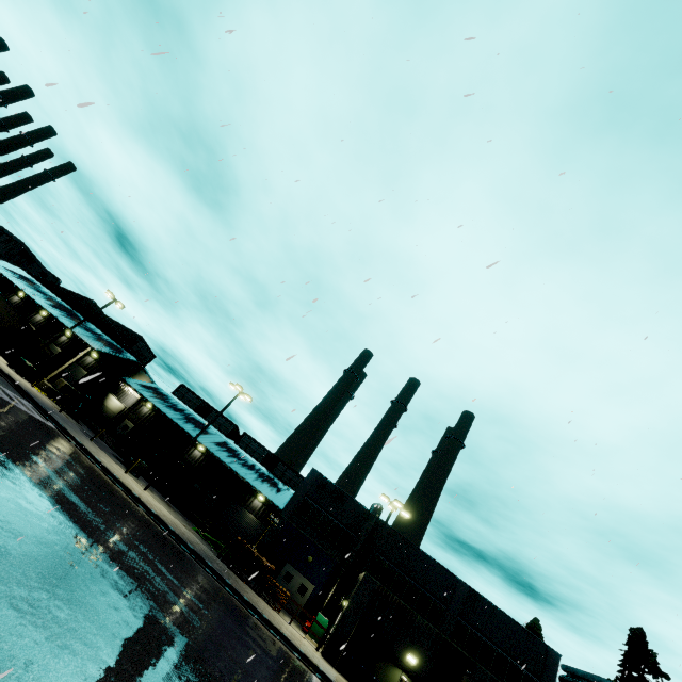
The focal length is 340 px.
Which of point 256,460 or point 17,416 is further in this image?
point 256,460

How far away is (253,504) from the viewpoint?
38312 millimetres

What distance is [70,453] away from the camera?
18359mm

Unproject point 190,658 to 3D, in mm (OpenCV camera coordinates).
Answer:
(-3600, 7568, 8141)

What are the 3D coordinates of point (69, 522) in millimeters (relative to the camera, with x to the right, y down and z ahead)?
(-7804, 5228, 9812)

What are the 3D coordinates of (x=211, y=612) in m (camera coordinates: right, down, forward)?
(-4.78, 10.02, 12.60)

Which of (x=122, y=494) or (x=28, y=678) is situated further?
(x=122, y=494)

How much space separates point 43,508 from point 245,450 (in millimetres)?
36988

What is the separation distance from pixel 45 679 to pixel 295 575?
95.3 ft

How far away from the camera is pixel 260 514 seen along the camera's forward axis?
3784 centimetres

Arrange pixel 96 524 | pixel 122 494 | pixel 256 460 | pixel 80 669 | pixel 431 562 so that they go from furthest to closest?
pixel 256 460
pixel 431 562
pixel 122 494
pixel 96 524
pixel 80 669

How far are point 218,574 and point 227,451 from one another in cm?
2100

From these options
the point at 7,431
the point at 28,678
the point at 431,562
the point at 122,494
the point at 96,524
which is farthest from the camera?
the point at 431,562

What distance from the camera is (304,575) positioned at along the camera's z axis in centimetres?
2902

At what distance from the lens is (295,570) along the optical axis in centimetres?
2925

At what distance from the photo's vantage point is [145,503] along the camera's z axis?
20.1m

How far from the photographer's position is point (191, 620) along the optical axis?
10.3 m

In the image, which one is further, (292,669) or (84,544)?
(292,669)

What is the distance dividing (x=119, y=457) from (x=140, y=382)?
10978 millimetres

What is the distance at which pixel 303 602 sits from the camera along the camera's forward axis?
92.1 feet

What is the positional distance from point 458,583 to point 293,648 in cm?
1861

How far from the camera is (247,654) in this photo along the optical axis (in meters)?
11.5

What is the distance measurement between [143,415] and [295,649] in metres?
34.9
